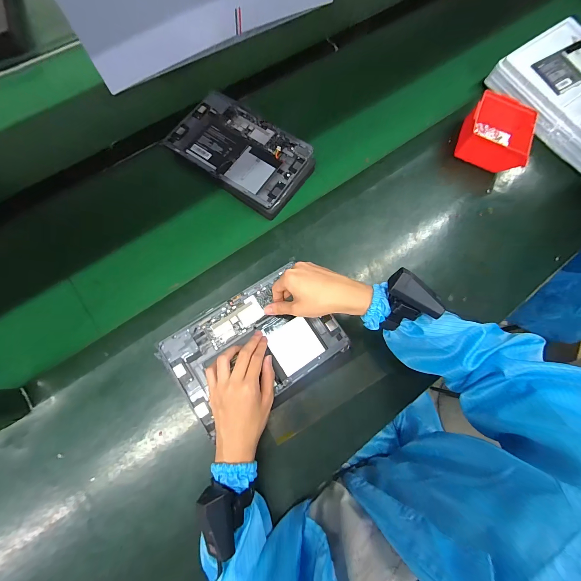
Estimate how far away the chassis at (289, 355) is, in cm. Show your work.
Edge pixels: (190, 405), (335, 318)
True size ~ 26.6 cm
Size in the image = sqrt((335 - 190)**2 + (405 - 318)**2) = 169 px
Focal length ~ 270 px
Depth = focal length * true size / size in the image = 270 * 26.6 / 169 = 42.5 cm
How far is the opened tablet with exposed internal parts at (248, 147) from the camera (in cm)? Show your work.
Edge pixels: (190, 112), (298, 189)
True size ~ 26.6 cm
Size in the image = sqrt((298 - 190)**2 + (189 - 112)**2) = 133 px
Depth = focal length * true size / size in the image = 270 * 26.6 / 133 = 54.0 cm
